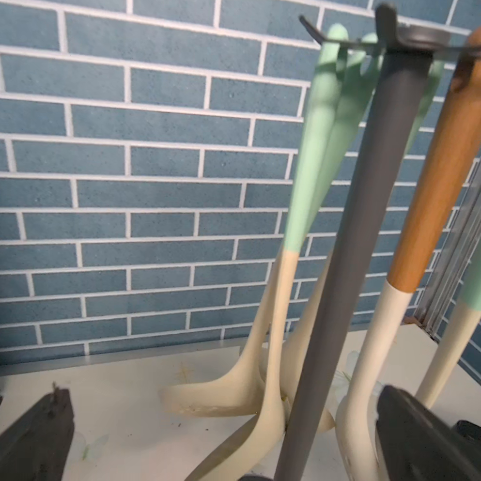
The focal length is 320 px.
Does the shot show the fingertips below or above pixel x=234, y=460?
In the shot, the fingertips are above pixel x=234, y=460.

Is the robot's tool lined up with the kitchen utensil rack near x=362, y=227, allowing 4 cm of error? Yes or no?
No

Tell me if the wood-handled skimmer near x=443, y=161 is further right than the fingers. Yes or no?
Yes

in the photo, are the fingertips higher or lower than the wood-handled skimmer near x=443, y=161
The fingertips are lower in the photo.

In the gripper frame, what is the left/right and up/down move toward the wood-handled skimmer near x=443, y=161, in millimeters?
It's 101 mm to the right and 40 mm up in the gripper's frame.

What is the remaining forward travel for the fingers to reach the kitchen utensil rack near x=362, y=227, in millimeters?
70 mm from the fingertips.

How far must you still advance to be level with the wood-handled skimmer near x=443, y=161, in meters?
Looks like 0.080 m.

